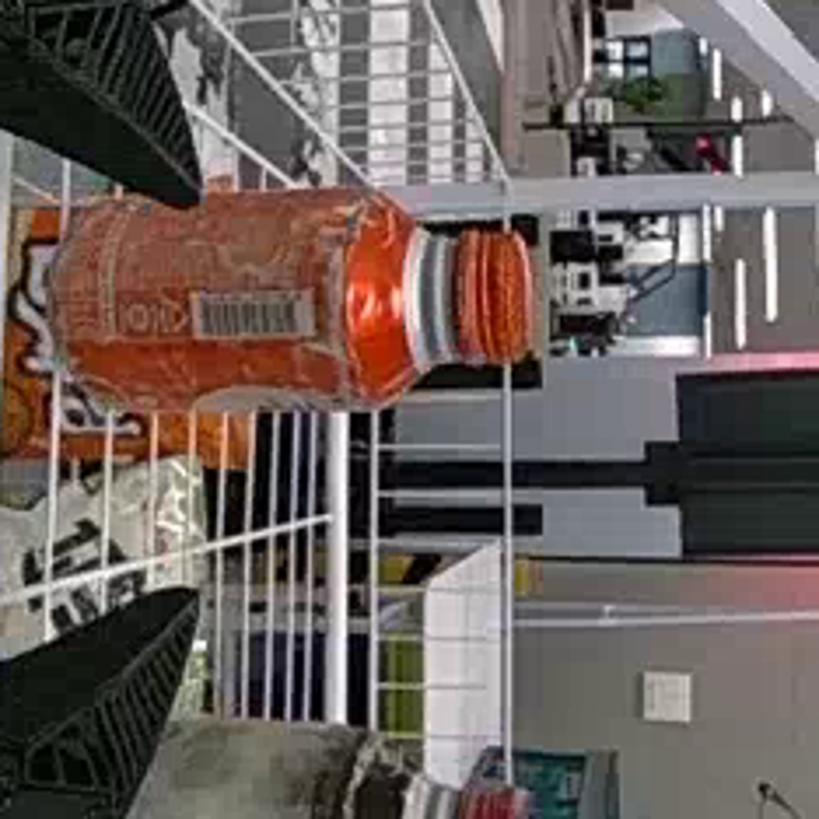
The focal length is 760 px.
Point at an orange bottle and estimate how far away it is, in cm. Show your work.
Location: (274, 299)
Edge pixels: (53, 307), (529, 293)
Size in pixels = √((529 − 53)² + (307 − 293)²) = 476 px
Real size ≈ 13.1 cm
Distance = focal length × real size / size in pixels = 760 × 13.1 / 476 = 20.9 cm
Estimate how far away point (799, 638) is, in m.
1.891
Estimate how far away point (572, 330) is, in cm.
799.3
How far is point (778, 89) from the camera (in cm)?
28.2
